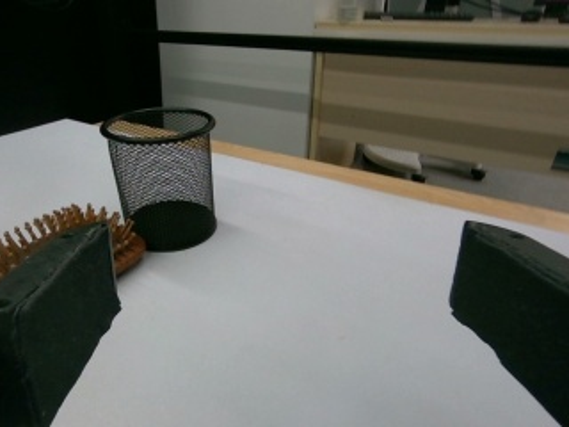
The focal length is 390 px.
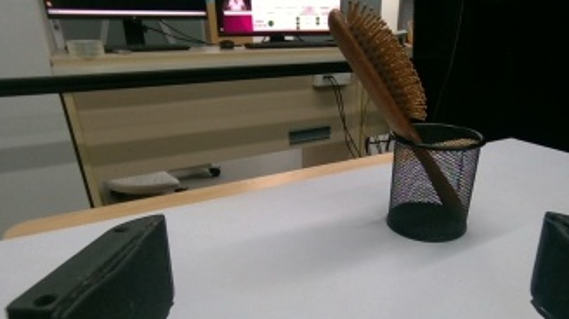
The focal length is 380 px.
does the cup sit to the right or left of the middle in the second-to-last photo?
left
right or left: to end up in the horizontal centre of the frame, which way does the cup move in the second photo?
left
